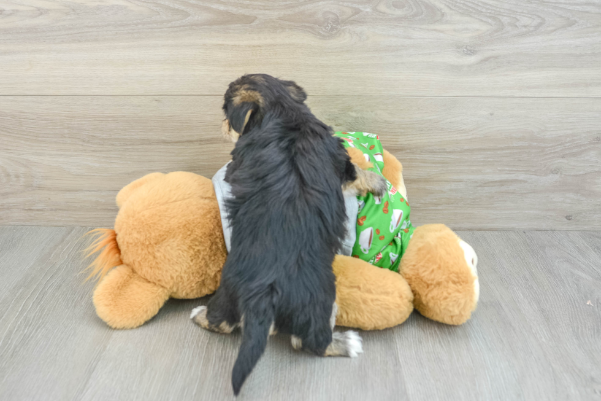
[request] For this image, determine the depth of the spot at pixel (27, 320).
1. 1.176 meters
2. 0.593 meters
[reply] 2
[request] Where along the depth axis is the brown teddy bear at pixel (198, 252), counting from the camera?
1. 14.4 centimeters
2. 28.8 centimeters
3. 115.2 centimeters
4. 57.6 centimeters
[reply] 4
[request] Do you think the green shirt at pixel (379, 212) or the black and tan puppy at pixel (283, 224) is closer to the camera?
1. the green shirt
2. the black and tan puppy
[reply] 2
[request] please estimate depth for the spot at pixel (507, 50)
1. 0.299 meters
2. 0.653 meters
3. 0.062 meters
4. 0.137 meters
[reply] 2
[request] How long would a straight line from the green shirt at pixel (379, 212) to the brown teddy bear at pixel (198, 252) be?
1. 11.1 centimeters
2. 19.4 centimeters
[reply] 2
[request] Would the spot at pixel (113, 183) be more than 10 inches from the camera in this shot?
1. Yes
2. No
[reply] 1
